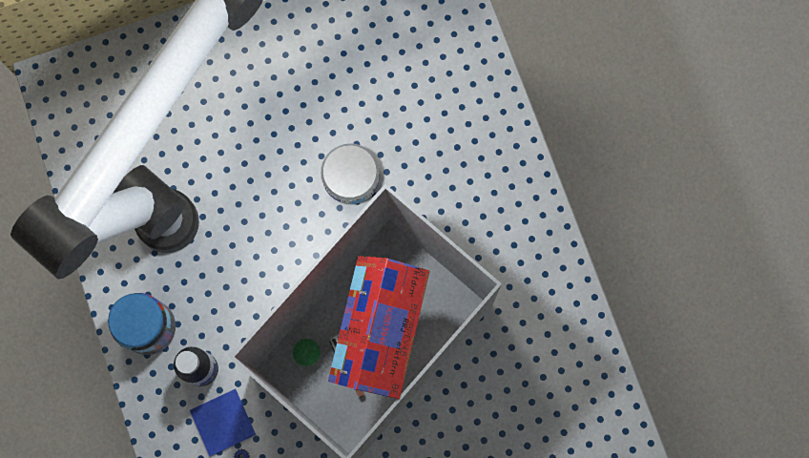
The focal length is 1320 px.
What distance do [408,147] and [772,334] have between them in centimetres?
96.8

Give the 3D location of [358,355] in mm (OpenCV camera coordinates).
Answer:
(-58, 159, 1657)

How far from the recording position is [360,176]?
191.1 centimetres

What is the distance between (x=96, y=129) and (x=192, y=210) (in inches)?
8.01

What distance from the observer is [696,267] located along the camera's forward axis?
8.410 feet

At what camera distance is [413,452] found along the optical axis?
1.87 meters

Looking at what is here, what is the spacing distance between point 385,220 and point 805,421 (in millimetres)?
1058

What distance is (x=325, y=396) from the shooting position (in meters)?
1.89

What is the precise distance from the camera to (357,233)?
178.5 centimetres

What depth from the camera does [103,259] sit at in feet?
6.33

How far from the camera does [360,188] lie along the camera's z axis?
1.91 metres

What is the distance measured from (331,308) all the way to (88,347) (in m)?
0.82

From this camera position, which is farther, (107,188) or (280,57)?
(280,57)

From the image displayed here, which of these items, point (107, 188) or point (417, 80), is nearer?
point (107, 188)

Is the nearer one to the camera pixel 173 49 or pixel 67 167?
pixel 173 49

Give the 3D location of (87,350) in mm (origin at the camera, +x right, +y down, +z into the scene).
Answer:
(-613, 235, 2549)

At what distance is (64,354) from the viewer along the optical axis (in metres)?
2.55
